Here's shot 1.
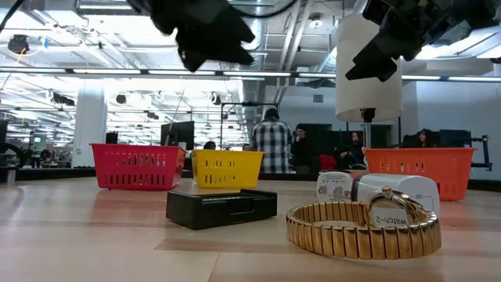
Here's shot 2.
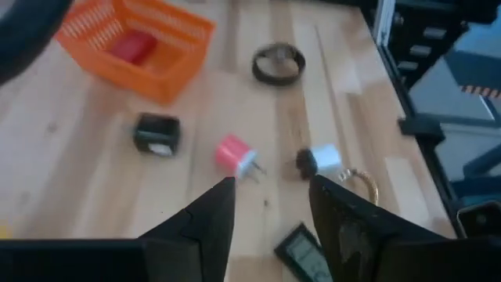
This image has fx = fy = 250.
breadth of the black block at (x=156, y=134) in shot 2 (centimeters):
4.2
